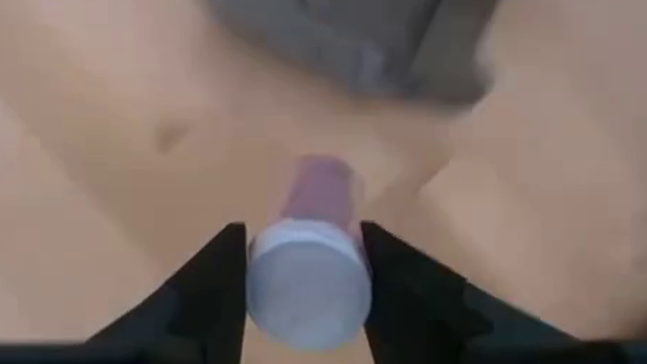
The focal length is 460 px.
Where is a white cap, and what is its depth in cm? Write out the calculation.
Location: (310, 279)
Endpoints: (309, 221), (309, 349)
Size in pixels = 349 - 221 = 128 px
True size ~ 2.6 cm
Distance = focal length * true size / size in pixels = 460 * 2.6 / 128 = 9.3 cm
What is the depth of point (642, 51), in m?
0.284
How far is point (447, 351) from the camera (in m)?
0.064
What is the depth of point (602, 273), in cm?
28.8
